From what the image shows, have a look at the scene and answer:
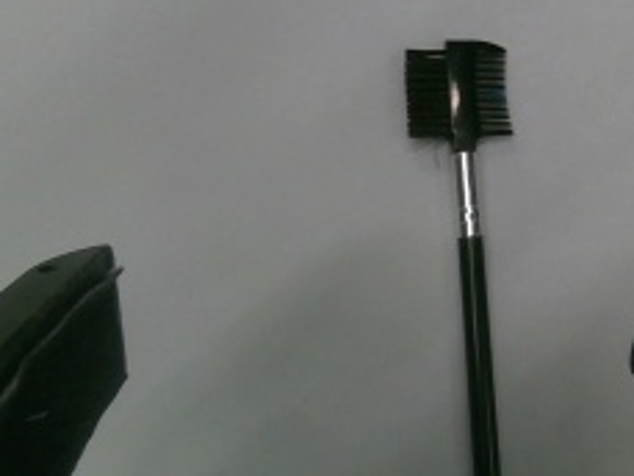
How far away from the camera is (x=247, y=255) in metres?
0.151

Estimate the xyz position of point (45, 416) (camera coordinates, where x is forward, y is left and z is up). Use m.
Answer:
(0.071, 0.032, -0.021)

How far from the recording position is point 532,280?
0.141 metres

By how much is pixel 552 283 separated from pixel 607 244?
0.016 meters

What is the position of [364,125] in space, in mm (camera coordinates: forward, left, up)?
(152, -12, 28)

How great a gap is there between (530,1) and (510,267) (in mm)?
68

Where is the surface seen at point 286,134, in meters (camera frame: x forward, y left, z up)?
(0.154, 0.008, 0.027)

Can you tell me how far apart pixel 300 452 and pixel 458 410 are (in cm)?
3.8

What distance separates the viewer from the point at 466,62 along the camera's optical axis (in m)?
0.147

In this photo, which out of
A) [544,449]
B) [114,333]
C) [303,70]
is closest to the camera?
[114,333]

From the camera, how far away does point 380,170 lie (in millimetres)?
150

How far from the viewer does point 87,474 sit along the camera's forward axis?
0.148 meters

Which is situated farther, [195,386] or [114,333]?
[195,386]

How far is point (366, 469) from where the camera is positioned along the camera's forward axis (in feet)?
0.458

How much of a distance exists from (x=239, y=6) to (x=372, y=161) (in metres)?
0.057

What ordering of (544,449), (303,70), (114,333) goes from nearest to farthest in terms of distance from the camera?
(114,333) < (544,449) < (303,70)

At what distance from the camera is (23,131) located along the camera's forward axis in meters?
0.164

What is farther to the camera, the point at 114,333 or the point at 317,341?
the point at 317,341

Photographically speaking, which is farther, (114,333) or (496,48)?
(496,48)

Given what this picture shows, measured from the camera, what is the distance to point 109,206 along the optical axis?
15.8 centimetres

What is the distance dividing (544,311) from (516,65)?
61 millimetres

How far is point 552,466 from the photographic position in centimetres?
13.4

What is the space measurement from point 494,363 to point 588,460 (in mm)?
29
